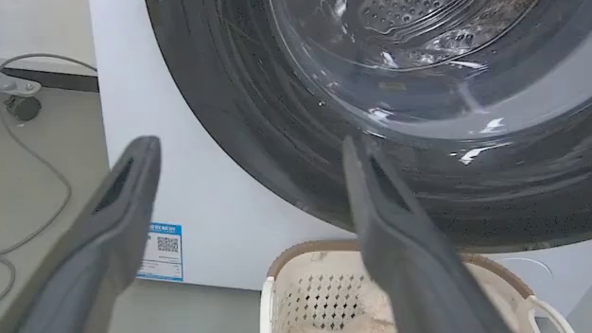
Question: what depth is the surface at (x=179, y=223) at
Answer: 57.2 cm or so.

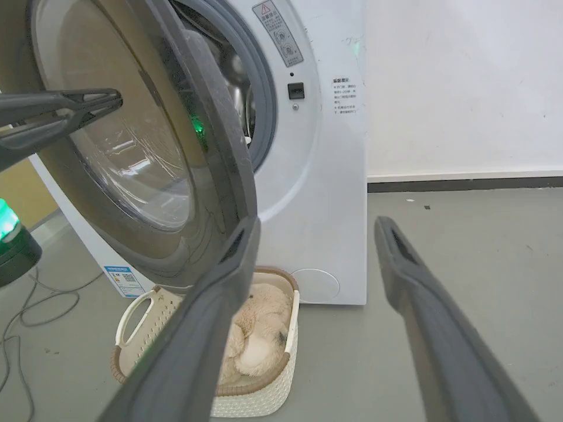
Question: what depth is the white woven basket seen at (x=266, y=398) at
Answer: 44.5 cm or so.

